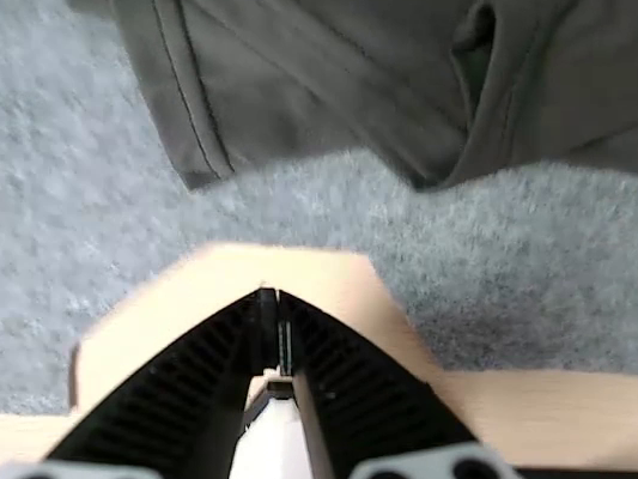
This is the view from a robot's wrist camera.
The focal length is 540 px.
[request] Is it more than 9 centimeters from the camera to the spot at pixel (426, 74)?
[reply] Yes
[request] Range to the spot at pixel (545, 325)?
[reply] The spot at pixel (545, 325) sits about 21.9 centimeters away.
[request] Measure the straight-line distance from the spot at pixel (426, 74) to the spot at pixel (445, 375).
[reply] Around 12.3 centimeters.
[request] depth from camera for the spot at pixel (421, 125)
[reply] I'd estimate 18.1 centimeters.
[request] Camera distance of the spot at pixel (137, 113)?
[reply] Looks like 17.4 centimeters.
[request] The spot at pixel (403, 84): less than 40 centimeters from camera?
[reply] Yes
